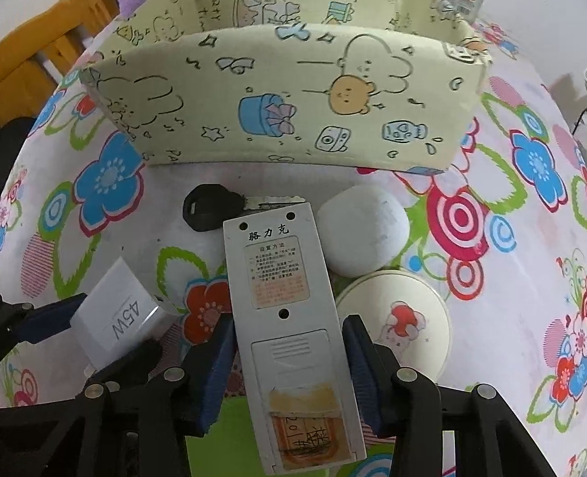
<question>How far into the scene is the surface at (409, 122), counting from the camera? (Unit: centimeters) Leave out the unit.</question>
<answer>12.0</answer>
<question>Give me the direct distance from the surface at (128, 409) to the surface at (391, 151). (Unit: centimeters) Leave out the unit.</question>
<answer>16.7</answer>
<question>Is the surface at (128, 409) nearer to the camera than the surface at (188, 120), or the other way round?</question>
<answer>surface at (128, 409)</answer>
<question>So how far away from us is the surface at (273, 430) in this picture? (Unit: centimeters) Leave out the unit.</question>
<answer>9.1</answer>
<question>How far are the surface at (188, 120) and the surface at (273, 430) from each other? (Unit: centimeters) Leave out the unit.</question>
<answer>15.4</answer>
